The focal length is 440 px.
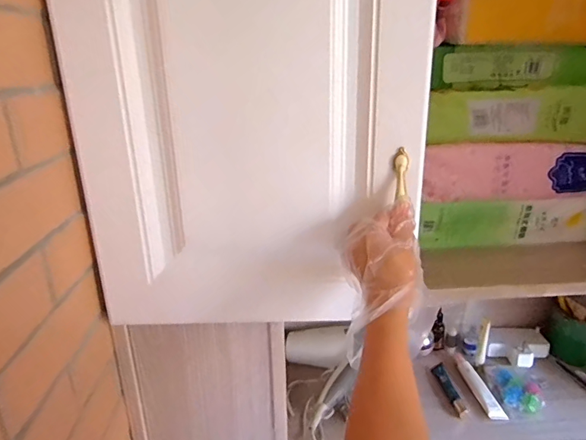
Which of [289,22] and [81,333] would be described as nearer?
[289,22]

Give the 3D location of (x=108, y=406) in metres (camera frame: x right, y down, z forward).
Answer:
(-0.219, 0.222, 0.548)

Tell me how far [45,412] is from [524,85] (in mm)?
740

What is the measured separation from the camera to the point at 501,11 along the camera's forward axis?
0.635 m

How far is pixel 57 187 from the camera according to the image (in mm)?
463

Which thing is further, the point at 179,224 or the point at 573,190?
the point at 573,190

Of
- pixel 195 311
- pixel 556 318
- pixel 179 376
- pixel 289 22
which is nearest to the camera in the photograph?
pixel 289 22

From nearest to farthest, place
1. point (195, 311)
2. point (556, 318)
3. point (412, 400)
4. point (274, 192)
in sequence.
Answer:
point (412, 400), point (274, 192), point (195, 311), point (556, 318)

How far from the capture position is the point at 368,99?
17.93 inches

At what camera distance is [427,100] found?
1.479 feet

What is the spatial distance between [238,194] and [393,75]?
0.685 feet

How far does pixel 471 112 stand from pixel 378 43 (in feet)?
0.905

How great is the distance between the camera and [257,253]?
20.51 inches

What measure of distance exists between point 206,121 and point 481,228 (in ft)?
1.535

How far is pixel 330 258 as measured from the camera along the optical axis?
0.512 metres

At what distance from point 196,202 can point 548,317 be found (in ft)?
2.633

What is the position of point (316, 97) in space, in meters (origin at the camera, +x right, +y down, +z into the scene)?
(0.025, -0.126, 0.457)

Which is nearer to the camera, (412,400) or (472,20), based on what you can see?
(412,400)

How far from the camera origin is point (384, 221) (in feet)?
1.499

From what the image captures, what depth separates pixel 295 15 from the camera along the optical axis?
1.416 feet

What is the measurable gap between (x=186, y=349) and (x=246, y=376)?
3.59 inches

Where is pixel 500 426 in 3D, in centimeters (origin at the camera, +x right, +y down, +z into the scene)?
(35.4, 35.2, 72.8)

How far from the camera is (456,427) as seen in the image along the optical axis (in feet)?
2.363
